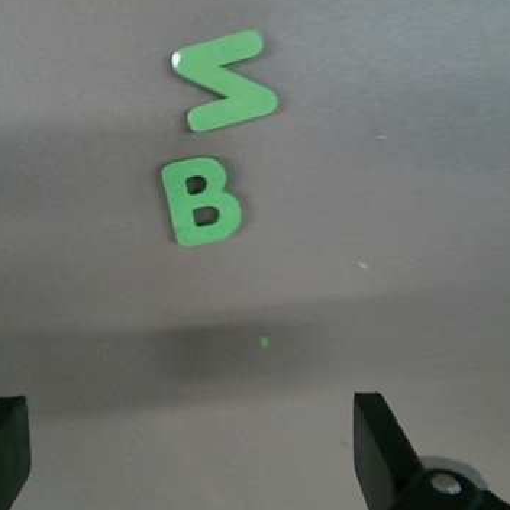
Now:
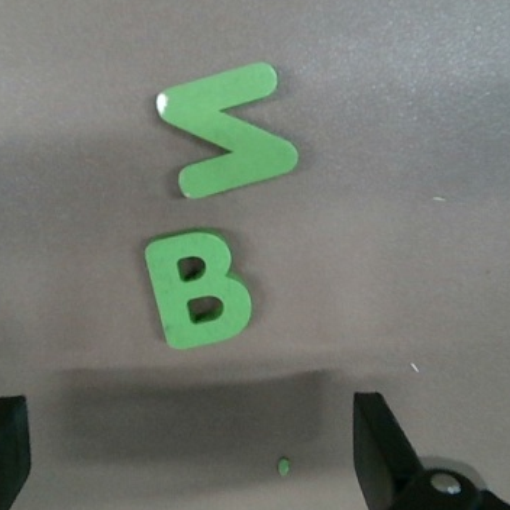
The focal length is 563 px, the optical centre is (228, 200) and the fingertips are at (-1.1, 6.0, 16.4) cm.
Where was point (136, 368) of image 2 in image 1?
[152, 264]
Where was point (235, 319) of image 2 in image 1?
[228, 224]
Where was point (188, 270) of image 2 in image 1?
[194, 186]
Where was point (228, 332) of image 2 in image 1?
[223, 233]
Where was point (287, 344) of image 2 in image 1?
[268, 248]
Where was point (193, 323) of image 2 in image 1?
[197, 227]
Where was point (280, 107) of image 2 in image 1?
[264, 65]
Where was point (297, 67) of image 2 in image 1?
[278, 34]
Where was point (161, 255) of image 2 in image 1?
[173, 175]
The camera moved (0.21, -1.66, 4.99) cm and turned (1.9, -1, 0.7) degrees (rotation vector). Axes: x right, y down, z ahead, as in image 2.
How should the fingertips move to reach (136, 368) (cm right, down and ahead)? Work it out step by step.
Same point in image 1: (152, 264)
Lens distortion: small
With the camera's turn undone = (152, 264) rotated by (-1.9, 1, -0.7) degrees = (163, 284)
Shift in y = 284 - 368 = -84 px
Pixels from centre = 284 - 200 = 84 px
Depth = (focal length · move down - pixels from centre · move ahead) / shift = (563 · (-1.66) - 84 · 4.99) / (-84) = (-934.58 - 419.16) / (-84) = -1353.74 / (-84) = 16.1 cm
Right of the camera = (x - centre x) · depth / focal length = (136 - 228) · 16.1 / 563 = -2.6 cm
Down from the camera = (y - centre y) · depth / focal length = (368 - 200) · 16.1 / 563 = 4.8 cm
Offset = (right, down, depth) - fingertips = (-2.6, 4.8, 16.1) - (-1.1, 6.0, 16.4) = (-1.5, -1.2, -0.3) cm
If I closed now, would that point be between the fingertips? maybe
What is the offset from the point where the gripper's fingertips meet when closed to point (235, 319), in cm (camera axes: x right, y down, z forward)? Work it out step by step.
Same point in image 1: (228, 224)
Lens distortion: small
With the camera's turn undone = (228, 224) rotated by (-1.9, 1, -0.7) degrees = (238, 243)
Shift in y = 243 - 319 = -76 px
Pixels from centre = 243 - 200 = 43 px
Depth = (focal length · move down - pixels from centre · move ahead) / shift = (563 · (-1.66) - 43 · 4.99) / (-76) = (-934.58 - 214.57) / (-76) = -1149.15 / (-76) = 15.1 cm
Right of the camera = (x - centre x) · depth / focal length = (235 - 228) · 15.1 / 563 = 0.2 cm
Down from the camera = (y - centre y) · depth / focal length = (319 - 200) · 15.1 / 563 = 3.2 cm
Offset = (right, down, depth) - fingertips = (0.2, 3.2, 15.1) - (-1.1, 6.0, 16.4) = (1.3, -2.8, -1.3) cm
If I closed now, would that point be between the fingertips? no
